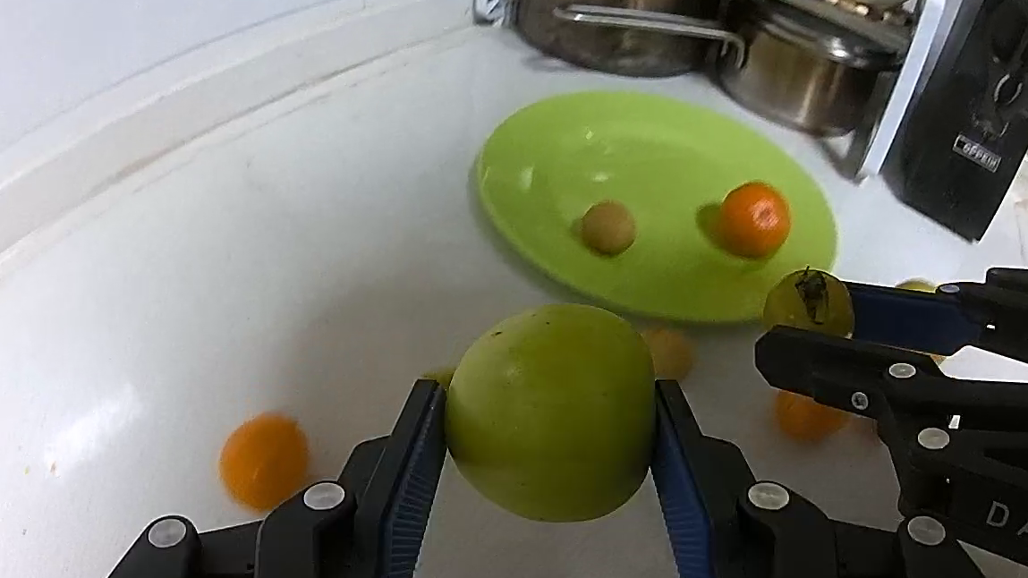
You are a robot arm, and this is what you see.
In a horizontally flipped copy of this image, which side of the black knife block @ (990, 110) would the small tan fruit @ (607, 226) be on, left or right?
right
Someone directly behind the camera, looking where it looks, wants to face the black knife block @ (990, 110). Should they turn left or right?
right
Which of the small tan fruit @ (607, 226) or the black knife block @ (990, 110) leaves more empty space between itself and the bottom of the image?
the black knife block
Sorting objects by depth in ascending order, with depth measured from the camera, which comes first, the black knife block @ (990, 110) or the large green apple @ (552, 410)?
the large green apple
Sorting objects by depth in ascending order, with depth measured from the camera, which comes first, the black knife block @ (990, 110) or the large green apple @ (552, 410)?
the large green apple
